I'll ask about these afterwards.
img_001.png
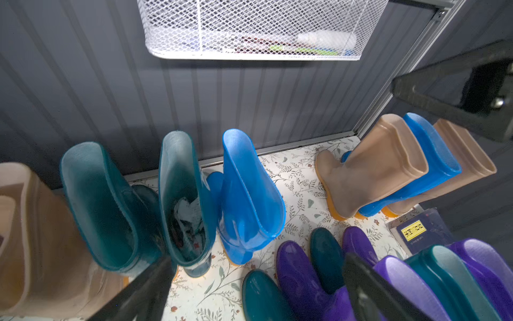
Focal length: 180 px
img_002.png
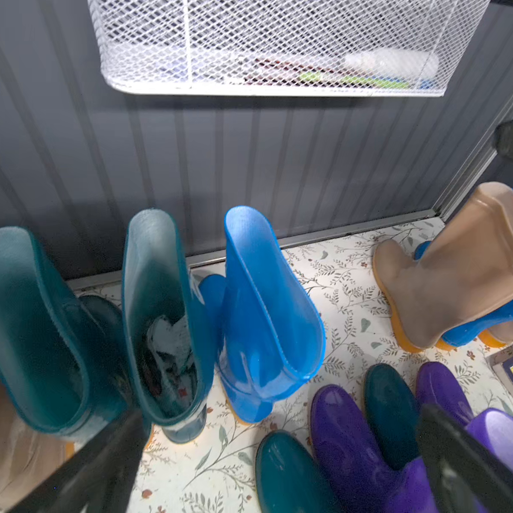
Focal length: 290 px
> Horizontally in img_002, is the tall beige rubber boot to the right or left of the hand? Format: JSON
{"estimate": "right"}
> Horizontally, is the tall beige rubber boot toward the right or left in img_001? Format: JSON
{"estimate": "right"}
